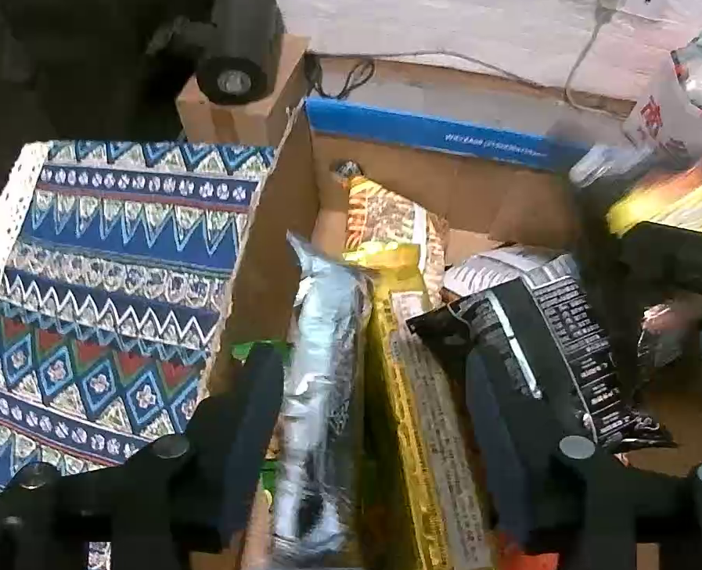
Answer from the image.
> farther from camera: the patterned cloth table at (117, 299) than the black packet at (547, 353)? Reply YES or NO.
YES
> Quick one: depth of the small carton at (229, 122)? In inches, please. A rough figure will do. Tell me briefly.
Its depth is about 28 inches.
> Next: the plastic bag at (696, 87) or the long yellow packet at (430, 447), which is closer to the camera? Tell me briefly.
That's the long yellow packet.
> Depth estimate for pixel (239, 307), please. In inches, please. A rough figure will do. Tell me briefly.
That's 8 inches.
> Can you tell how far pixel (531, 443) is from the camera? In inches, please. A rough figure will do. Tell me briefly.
The depth is 3 inches.
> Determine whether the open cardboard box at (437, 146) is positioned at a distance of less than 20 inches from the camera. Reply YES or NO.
YES
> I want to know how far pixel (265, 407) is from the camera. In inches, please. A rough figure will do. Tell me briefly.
Roughly 4 inches from the viewpoint.
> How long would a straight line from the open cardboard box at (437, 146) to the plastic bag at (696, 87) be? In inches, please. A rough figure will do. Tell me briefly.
Close to 25 inches.
